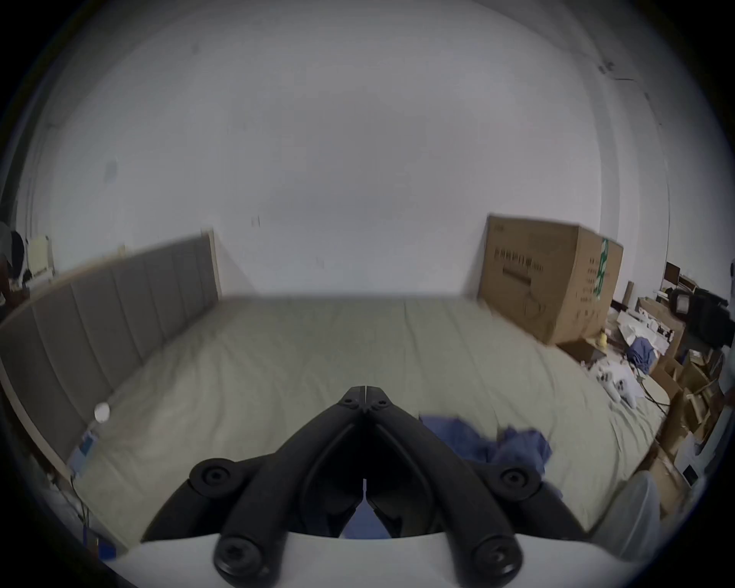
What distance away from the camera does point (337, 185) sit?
3.141ft

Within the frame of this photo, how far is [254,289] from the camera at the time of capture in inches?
42.81

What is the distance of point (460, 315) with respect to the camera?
93.1 cm

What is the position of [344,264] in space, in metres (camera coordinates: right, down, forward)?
(-0.118, -0.154, 1.096)

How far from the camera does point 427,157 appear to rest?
937mm

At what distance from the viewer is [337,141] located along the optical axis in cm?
87.7

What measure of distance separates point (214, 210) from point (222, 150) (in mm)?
335

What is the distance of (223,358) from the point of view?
0.56 m

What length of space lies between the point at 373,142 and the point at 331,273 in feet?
2.30

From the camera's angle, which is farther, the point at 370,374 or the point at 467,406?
the point at 370,374

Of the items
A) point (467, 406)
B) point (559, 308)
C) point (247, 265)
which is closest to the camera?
point (467, 406)

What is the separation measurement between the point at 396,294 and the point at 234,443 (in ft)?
3.27

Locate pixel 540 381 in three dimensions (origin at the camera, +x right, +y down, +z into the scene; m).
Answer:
(0.522, 0.261, 0.491)

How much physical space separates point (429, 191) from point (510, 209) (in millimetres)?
547

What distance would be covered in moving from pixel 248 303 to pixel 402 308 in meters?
0.75

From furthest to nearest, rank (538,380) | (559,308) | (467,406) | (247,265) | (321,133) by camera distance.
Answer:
(247,265) → (321,133) → (559,308) → (538,380) → (467,406)

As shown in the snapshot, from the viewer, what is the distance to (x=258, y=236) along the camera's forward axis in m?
1.00

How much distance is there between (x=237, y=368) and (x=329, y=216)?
785 millimetres

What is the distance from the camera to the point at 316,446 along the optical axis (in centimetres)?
6.1

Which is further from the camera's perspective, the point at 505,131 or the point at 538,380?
the point at 505,131

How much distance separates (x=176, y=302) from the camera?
65.5 centimetres

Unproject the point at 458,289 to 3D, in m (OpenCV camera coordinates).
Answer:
(0.528, -0.032, 1.209)

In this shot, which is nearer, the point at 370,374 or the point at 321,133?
the point at 370,374
